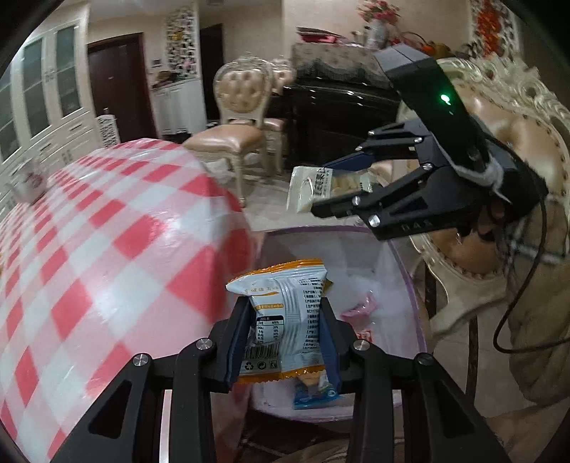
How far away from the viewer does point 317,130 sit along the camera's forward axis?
65.62 inches

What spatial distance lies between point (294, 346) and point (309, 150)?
2.01 meters

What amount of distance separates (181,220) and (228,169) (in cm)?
192.4

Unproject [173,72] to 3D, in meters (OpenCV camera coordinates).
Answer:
(-1.685, -2.726, 2.324)

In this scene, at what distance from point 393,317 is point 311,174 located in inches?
11.96

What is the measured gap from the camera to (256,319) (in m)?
0.10

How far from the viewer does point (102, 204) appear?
259mm

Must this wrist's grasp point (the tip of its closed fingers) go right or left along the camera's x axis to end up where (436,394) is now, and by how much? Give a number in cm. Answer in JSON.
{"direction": "right", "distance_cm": 4.9}

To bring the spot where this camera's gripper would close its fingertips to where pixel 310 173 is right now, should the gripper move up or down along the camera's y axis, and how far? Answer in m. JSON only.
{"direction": "up", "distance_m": 0.102}

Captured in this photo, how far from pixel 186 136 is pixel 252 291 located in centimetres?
355.3

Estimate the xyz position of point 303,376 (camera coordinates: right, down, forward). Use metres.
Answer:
(0.036, 0.203, 0.294)

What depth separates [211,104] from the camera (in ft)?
9.40

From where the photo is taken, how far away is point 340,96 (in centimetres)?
133.7

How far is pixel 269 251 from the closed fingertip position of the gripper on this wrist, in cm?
29.5

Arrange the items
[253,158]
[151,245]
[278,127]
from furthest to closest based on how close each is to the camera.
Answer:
[253,158] > [278,127] > [151,245]

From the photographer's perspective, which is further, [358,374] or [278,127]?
[278,127]

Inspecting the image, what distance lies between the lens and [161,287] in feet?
0.51

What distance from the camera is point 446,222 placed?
103mm

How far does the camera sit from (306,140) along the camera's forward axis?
1.82 meters

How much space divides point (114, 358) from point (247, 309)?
11.7cm

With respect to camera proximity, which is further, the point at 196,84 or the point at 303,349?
the point at 196,84

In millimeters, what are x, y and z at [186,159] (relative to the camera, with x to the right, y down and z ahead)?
(-166, -151, 339)

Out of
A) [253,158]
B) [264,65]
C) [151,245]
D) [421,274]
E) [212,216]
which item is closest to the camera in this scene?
[151,245]

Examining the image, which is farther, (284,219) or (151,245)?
(284,219)

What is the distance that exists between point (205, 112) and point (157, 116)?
2.778ft

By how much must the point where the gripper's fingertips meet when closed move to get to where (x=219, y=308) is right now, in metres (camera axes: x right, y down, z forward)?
(-0.047, 0.014, 0.029)

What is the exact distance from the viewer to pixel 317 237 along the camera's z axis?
0.42 meters
